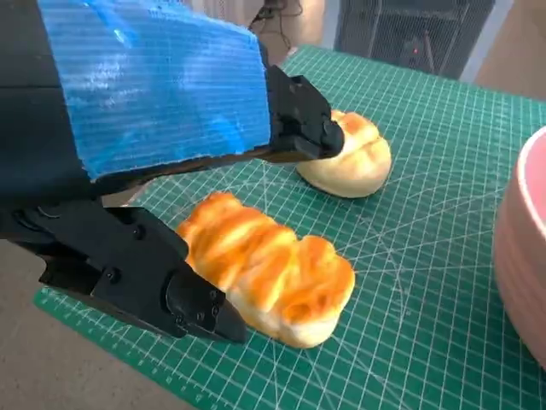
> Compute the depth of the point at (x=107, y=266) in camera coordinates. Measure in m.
0.075 m
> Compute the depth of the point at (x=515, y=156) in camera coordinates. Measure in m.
0.314 m
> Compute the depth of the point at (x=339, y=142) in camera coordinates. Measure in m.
0.137 m
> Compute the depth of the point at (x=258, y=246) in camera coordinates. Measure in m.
0.187 m
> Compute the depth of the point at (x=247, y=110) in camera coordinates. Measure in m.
0.082 m
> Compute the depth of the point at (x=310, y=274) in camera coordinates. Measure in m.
0.179 m
